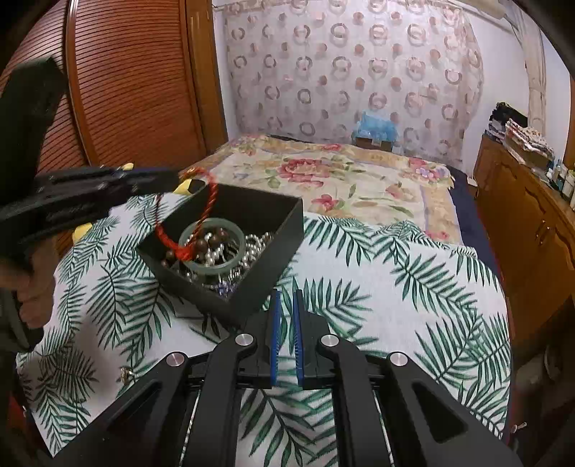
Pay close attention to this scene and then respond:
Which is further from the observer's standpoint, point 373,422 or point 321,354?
point 321,354

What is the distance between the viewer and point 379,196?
82.6cm

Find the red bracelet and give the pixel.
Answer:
(169, 233)

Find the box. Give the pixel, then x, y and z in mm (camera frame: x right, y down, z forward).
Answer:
[270, 249], at (-13, 6, 177)

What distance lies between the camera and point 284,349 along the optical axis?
0.166 meters

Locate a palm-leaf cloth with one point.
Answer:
(376, 287)

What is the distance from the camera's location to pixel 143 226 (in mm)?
306

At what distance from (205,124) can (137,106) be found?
1.696 feet

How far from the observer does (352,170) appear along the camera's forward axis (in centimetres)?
100.7

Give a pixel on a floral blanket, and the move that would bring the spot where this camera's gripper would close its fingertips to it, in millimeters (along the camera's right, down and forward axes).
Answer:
(342,179), offset (248, -315, 808)

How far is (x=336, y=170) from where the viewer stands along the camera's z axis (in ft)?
3.306

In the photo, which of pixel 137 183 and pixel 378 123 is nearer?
pixel 137 183

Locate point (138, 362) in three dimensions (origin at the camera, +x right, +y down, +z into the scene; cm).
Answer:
(-14.1, 11.5, 15.3)

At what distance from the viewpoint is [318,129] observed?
1822 mm

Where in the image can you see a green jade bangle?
(211, 265)

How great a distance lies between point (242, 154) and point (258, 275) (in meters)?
1.154

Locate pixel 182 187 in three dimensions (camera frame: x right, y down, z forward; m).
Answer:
(-0.366, -0.194, 0.704)

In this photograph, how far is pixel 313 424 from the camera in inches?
4.66

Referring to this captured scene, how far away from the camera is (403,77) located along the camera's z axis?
1205 millimetres

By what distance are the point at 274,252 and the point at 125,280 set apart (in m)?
0.205

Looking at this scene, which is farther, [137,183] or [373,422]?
[137,183]

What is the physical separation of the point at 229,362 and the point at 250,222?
208 millimetres
